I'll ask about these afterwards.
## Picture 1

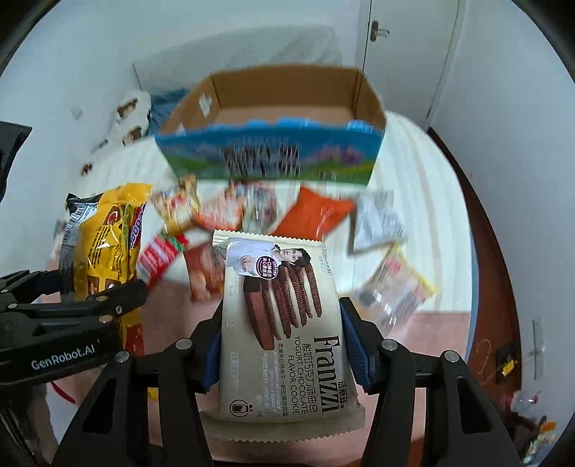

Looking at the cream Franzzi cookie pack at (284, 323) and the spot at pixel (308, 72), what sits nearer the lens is the cream Franzzi cookie pack at (284, 323).
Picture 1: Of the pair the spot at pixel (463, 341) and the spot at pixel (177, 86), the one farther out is the spot at pixel (177, 86).
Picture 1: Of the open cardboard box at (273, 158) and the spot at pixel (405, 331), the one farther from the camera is the open cardboard box at (273, 158).
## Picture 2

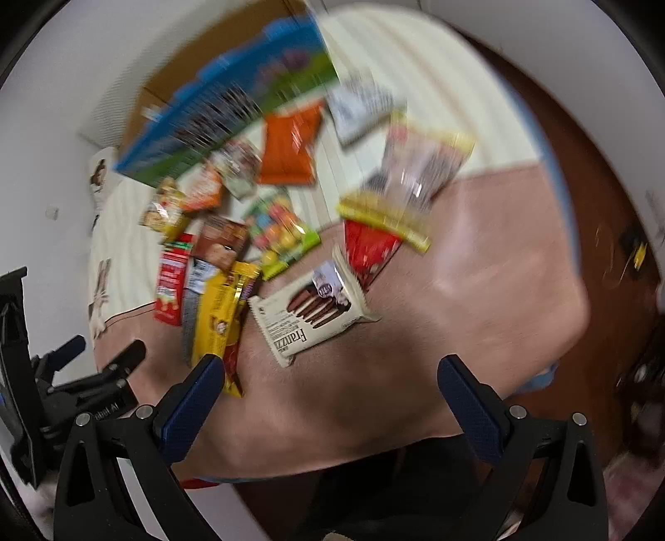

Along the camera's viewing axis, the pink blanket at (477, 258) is 21.4 centimeters out.
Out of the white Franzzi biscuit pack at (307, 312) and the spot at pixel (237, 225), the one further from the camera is the spot at pixel (237, 225).
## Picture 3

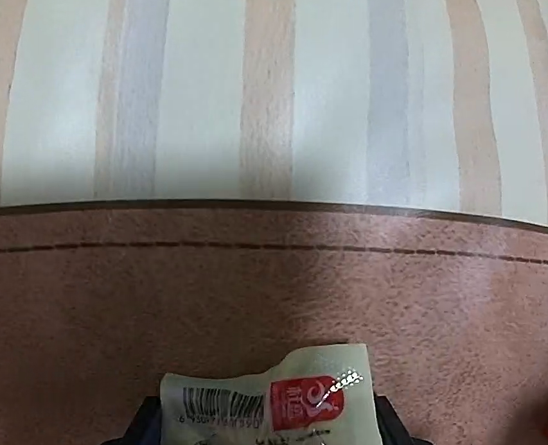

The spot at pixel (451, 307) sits 11.0 centimeters from the camera.
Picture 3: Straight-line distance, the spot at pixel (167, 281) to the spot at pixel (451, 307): 8.4 centimeters.
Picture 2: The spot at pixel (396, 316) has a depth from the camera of 23.8 centimeters.
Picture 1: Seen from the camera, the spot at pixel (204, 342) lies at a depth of 7.6 centimeters.
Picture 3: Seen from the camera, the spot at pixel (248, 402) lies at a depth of 8.9 centimeters.
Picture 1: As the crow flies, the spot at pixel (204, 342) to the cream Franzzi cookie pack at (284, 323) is 3.6 centimeters.
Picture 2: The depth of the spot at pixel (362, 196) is 23.0 centimeters.
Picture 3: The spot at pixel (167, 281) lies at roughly 10.4 centimeters from the camera.
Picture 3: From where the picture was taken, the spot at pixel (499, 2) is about 10.9 centimeters away.
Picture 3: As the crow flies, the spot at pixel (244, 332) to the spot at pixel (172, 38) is 8.7 centimeters.
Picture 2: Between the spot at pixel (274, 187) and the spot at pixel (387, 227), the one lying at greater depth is the spot at pixel (274, 187).
